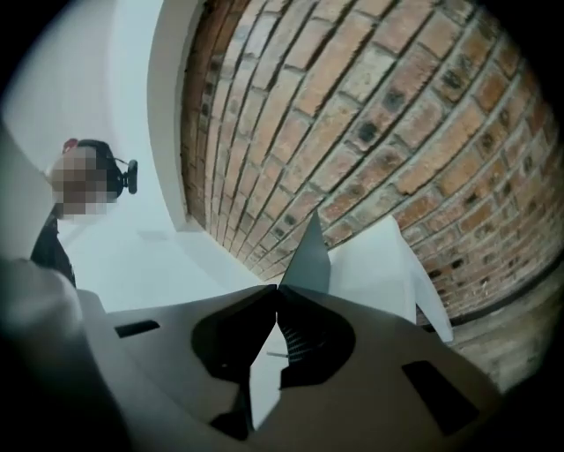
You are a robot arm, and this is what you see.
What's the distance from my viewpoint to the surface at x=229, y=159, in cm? 37.8cm.
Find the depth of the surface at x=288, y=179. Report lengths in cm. 32.2cm.
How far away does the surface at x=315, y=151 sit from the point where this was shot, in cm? 25.2cm.
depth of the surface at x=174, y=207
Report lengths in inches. 24.4in.
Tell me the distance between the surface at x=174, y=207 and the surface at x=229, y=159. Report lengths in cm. 49.9cm.
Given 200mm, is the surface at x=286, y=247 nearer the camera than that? No.
